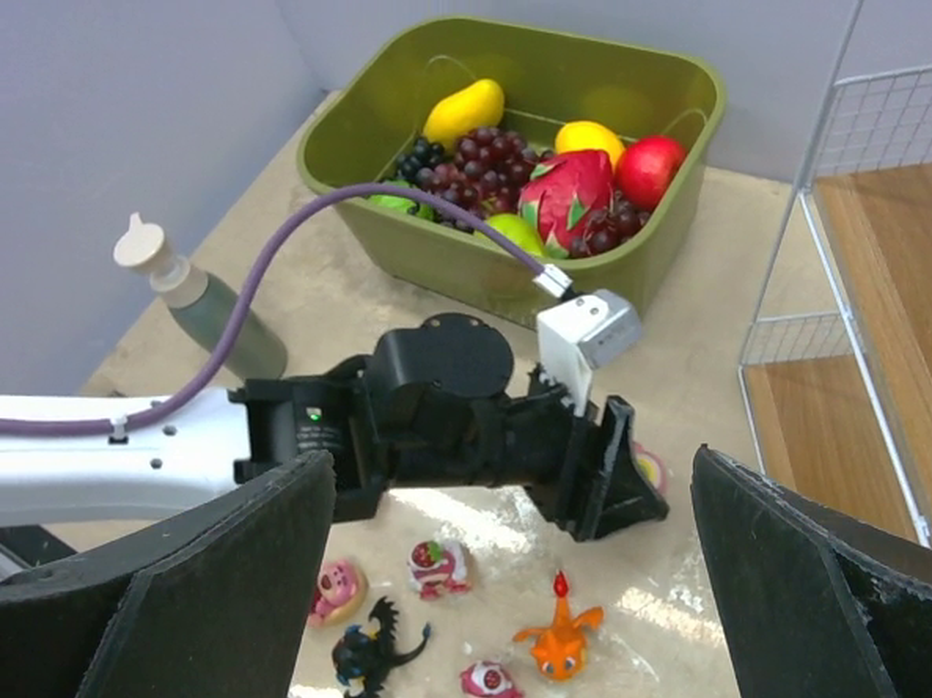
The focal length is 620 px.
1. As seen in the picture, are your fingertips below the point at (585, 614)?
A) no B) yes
A
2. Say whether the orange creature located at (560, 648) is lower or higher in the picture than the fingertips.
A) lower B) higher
A
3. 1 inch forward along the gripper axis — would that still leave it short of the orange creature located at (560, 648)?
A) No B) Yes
B
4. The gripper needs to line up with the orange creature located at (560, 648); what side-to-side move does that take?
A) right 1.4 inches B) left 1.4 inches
A
